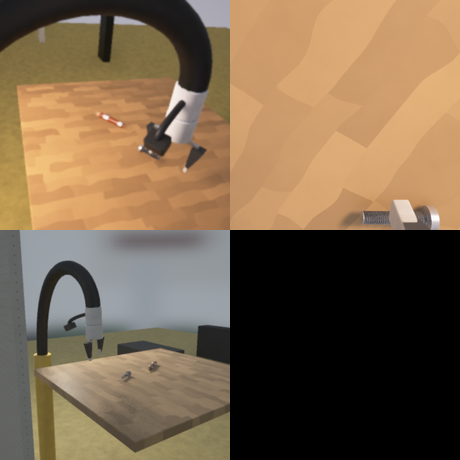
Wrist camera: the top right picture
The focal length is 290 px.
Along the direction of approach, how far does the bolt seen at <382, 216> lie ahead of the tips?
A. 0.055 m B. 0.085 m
B
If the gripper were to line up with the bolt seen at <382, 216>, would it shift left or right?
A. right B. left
A
